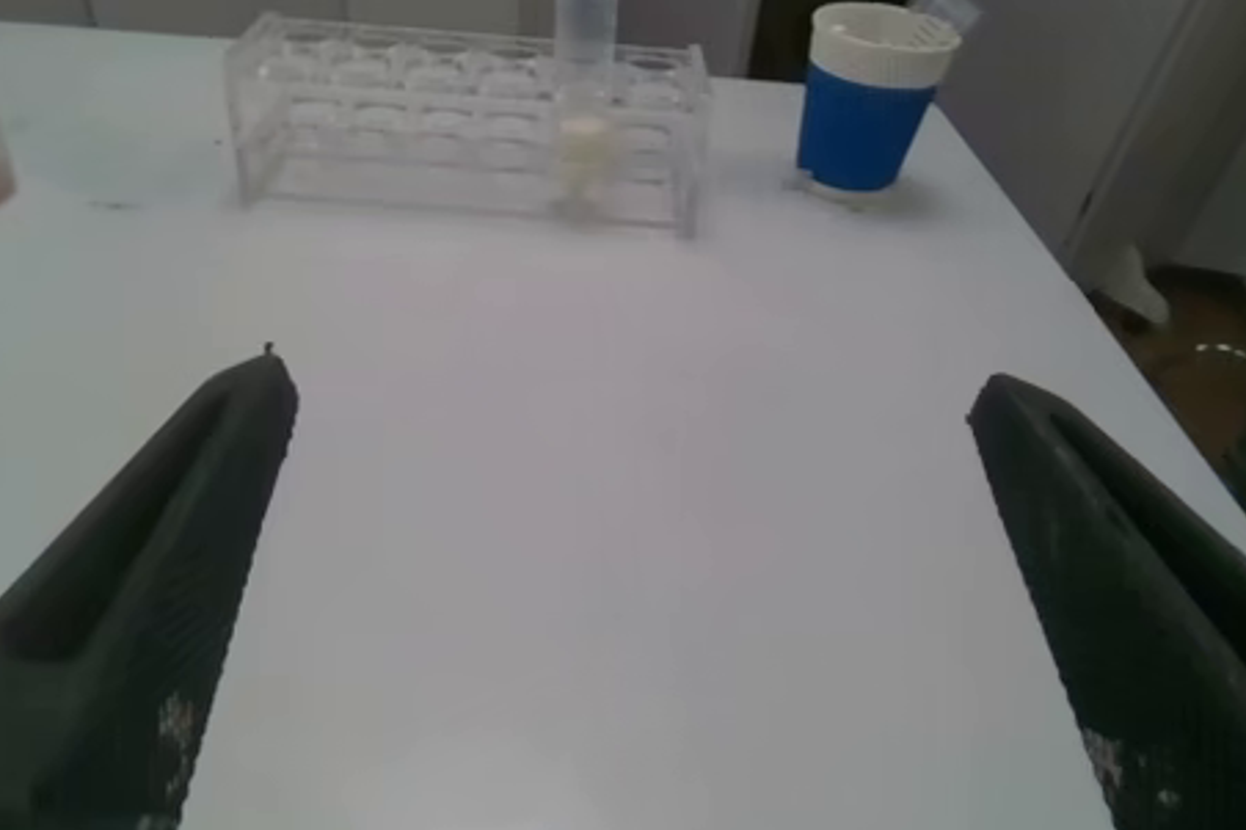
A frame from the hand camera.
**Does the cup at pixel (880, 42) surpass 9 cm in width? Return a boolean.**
false

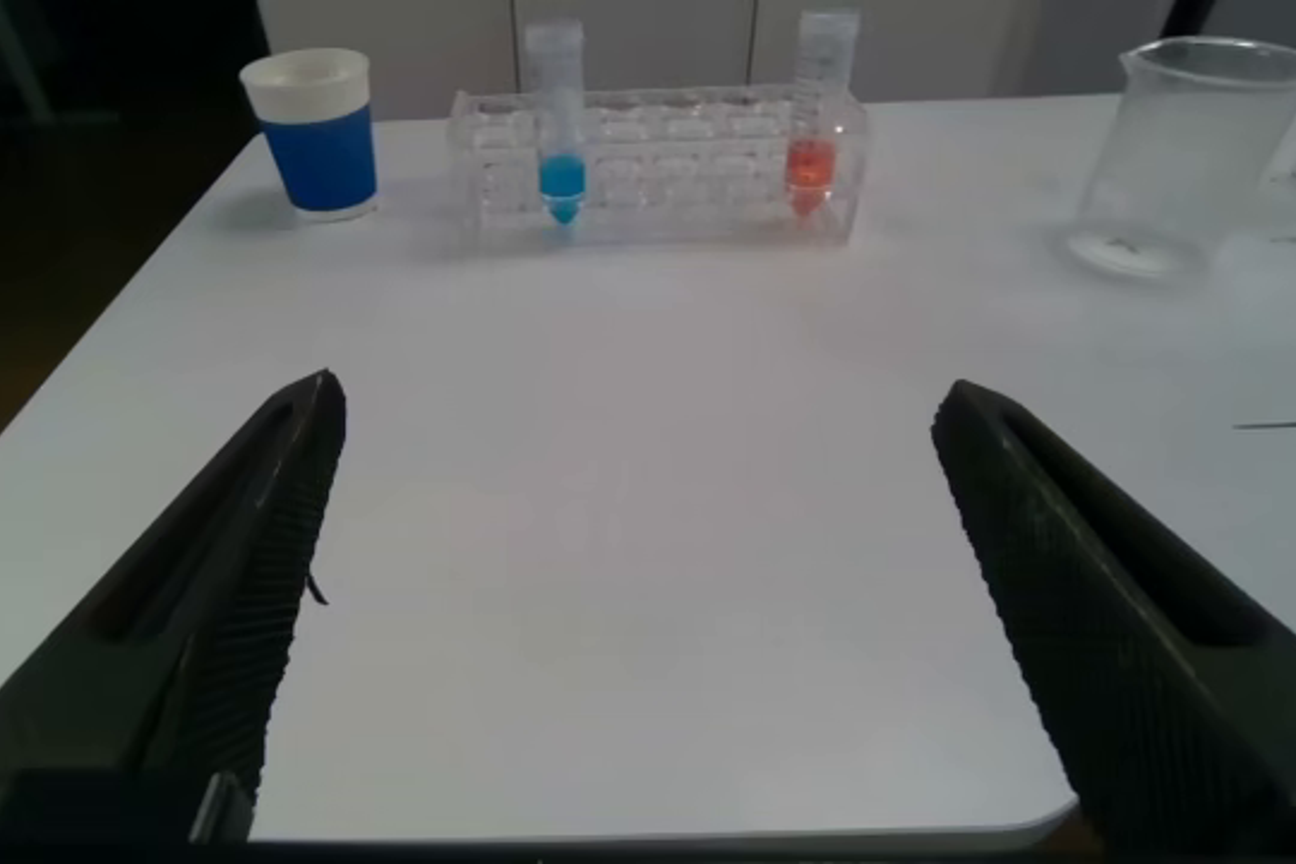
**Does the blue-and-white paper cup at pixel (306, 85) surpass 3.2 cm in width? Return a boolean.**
true

